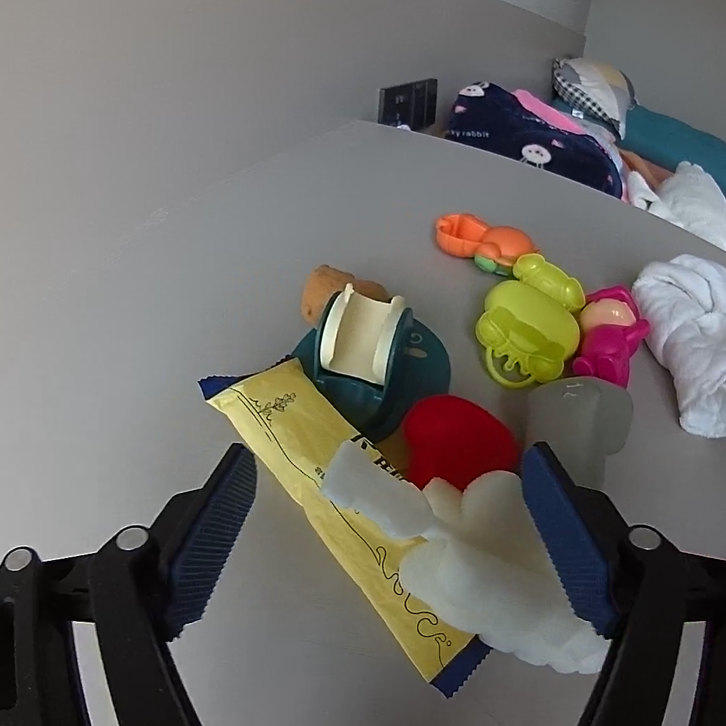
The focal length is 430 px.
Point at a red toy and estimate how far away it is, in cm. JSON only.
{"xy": [460, 444], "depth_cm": 15.9}
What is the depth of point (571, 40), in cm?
160.8
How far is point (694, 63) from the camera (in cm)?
175.4
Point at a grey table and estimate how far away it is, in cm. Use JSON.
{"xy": [110, 339], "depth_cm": 20.9}
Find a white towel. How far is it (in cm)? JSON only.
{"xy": [698, 332], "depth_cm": 20.1}
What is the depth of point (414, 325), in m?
0.236
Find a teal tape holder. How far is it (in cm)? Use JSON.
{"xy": [369, 353], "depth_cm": 16.7}
